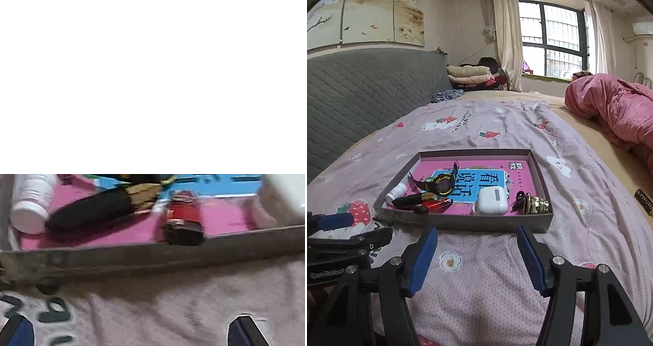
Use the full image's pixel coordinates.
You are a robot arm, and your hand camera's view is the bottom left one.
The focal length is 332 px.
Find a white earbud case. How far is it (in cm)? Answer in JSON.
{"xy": [292, 196], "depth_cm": 21.6}
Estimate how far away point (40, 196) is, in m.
0.220
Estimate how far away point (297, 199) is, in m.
0.214
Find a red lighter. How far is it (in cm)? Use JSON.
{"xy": [185, 219], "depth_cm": 19.3}
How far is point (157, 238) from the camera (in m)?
0.235
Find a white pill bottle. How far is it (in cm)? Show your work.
Position in the image: (32, 200)
Opposite edges: (18, 195), (50, 205)
Span in the image = √((50 − 18)² + (205 − 195)²) = 34 px
Real span ≈ 2.3 cm
Distance from the camera = focal length × real span / span in the image = 332 × 2.3 / 34 = 22.5 cm
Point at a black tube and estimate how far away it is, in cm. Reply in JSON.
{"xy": [97, 206], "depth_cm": 22.2}
